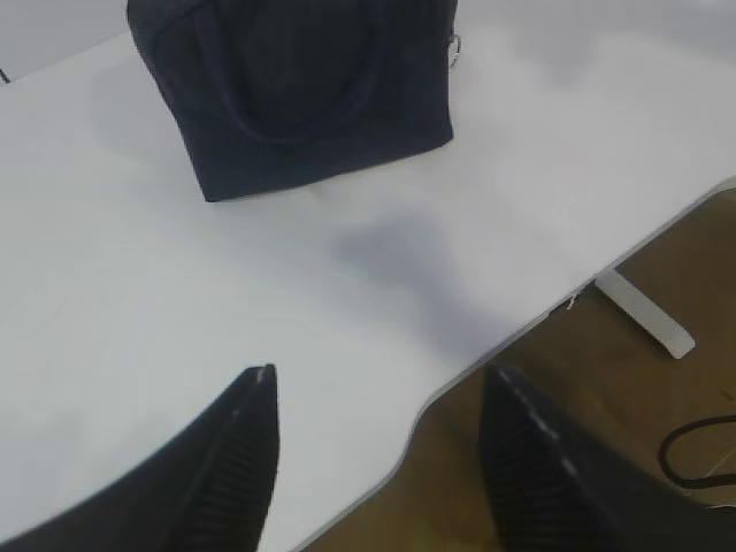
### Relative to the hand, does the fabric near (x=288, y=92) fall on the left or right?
left

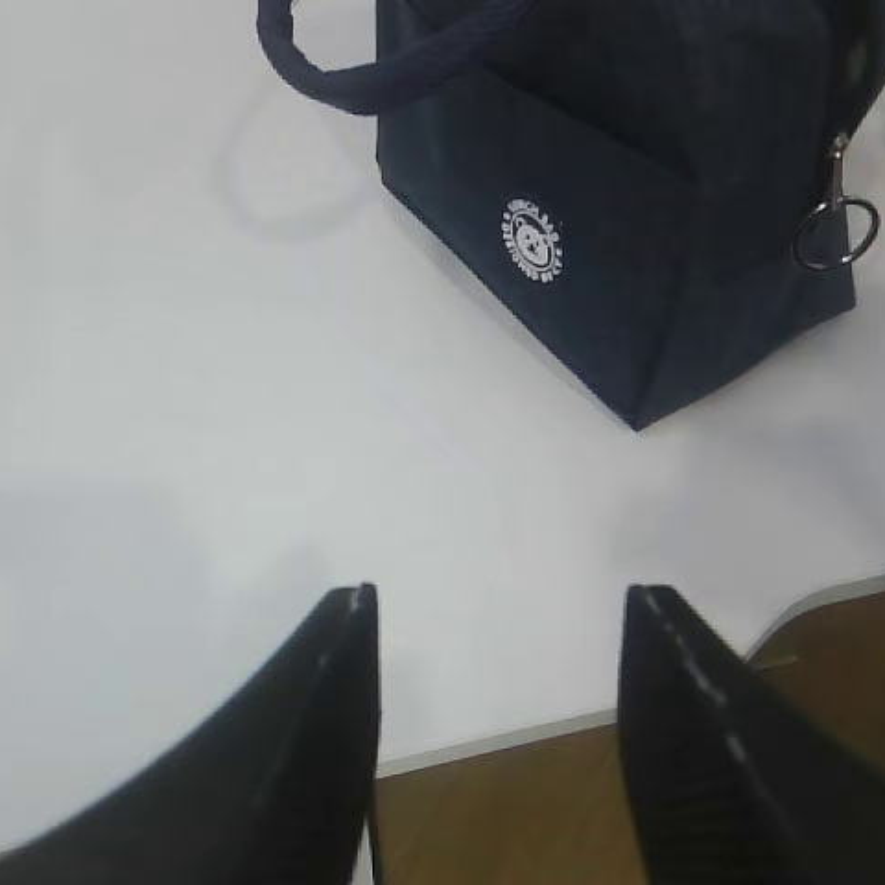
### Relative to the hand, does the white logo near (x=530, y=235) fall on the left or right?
right

